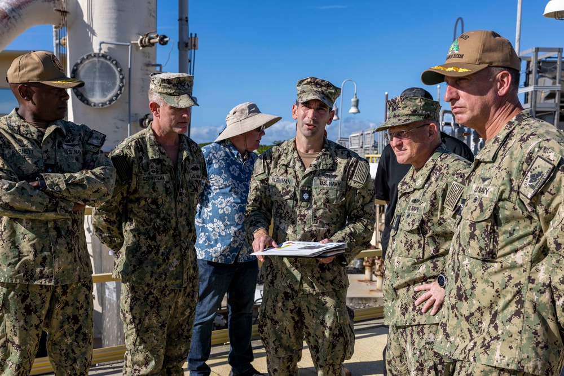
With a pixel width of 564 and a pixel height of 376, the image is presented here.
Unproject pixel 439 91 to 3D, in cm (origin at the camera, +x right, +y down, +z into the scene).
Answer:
(992, -612, 3216)

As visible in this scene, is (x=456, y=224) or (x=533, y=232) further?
(x=456, y=224)

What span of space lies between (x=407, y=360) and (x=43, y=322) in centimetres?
211

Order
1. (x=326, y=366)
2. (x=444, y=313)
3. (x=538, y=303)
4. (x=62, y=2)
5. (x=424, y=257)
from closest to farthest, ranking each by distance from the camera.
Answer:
1. (x=538, y=303)
2. (x=444, y=313)
3. (x=424, y=257)
4. (x=326, y=366)
5. (x=62, y=2)

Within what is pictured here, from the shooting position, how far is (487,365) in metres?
1.94

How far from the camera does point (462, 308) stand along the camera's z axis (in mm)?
2072

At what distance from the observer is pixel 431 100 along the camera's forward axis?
3.00 m

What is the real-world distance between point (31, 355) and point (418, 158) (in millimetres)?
2542

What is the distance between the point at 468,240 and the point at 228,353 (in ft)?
10.7

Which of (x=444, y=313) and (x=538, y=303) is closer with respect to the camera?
(x=538, y=303)

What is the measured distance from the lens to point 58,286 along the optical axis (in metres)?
3.02

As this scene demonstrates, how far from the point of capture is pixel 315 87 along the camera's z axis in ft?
11.1

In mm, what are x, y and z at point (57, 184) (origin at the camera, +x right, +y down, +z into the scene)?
(-1293, -23, 2932)

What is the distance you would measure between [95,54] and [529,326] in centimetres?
933

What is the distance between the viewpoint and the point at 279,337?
11.0ft

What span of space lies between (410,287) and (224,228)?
1.76 m

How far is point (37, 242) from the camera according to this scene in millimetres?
2947

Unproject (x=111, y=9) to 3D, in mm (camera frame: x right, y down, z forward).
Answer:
(-3140, -3291, 9406)

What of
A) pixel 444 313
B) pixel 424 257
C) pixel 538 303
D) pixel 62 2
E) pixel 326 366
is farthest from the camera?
pixel 62 2

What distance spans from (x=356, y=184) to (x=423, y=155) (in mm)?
572

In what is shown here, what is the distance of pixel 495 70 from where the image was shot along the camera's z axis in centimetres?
212

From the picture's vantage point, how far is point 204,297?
412cm

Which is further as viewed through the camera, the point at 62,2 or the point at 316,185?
the point at 62,2
